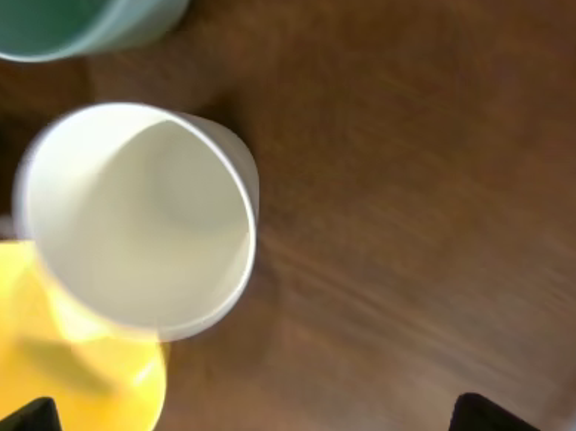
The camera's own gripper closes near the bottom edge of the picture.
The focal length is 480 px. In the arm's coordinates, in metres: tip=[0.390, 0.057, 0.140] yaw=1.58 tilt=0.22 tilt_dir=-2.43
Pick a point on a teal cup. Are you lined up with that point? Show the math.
Teal cup: pixel (21, 21)
Spot straight below the gripper: (303, 236)
Error right in the image ~ -0.095 m
Error up in the image ~ 0.088 m
Image right, in the arm's axes = (cos(yaw), sin(yaw)) = (cos(1.58), sin(1.58)) = (-0.009, 1.000)
Image up, in the arm's axes = (-sin(yaw), cos(yaw)) = (-1.000, -0.009)
Move = error right * image right + error up * image up = -0.095 * (-0.009, 1.000) + 0.088 * (-1.000, -0.009) = (-0.087, -0.096) m
Goal = tip + move = (0.390, 0.057) + (-0.087, -0.096) = (0.303, -0.039) m
Length of the move = sqrt((-0.087)**2 + (-0.096)**2) = 0.130 m
Lined up (within 0.02 m)? 0.130 >= 0.02, so no
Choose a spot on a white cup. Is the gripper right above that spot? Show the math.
White cup: pixel (136, 203)
Spot straight below the gripper: (303, 236)
Error right in the image ~ -0.078 m
Error up in the image ~ 0.016 m
Image right, in the arm's axes = (cos(yaw), sin(yaw)) = (cos(1.58), sin(1.58)) = (-0.009, 1.000)
Image up, in the arm's axes = (-sin(yaw), cos(yaw)) = (-1.000, -0.009)
Move = error right * image right + error up * image up = -0.078 * (-0.009, 1.000) + 0.016 * (-1.000, -0.009) = (-0.015, -0.078) m
Goal = tip + move = (0.390, 0.057) + (-0.015, -0.078) = (0.375, -0.021) m
Length of the move = sqrt((-0.015)**2 + (-0.078)**2) = 0.079 m
Lined up (within 0.02 m)? 0.079 >= 0.02, so no
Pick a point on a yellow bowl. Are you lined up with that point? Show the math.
Yellow bowl: pixel (5, 359)
Spot straight below the gripper: (303, 236)
Error right in the image ~ -0.161 m
Error up in the image ~ -0.074 m
Image right, in the arm's axes = (cos(yaw), sin(yaw)) = (cos(1.58), sin(1.58)) = (-0.009, 1.000)
Image up, in the arm's axes = (-sin(yaw), cos(yaw)) = (-1.000, -0.009)
Move = error right * image right + error up * image up = -0.161 * (-0.009, 1.000) + (-0.074) * (-1.000, -0.009) = (0.075, -0.160) m
Goal = tip + move = (0.390, 0.057) + (0.075, -0.160) = (0.465, -0.103) m
Length of the move = sqrt(0.075**2 + (-0.160)**2) = 0.177 m
Lined up (within 0.02 m)? 0.177 >= 0.02, so no
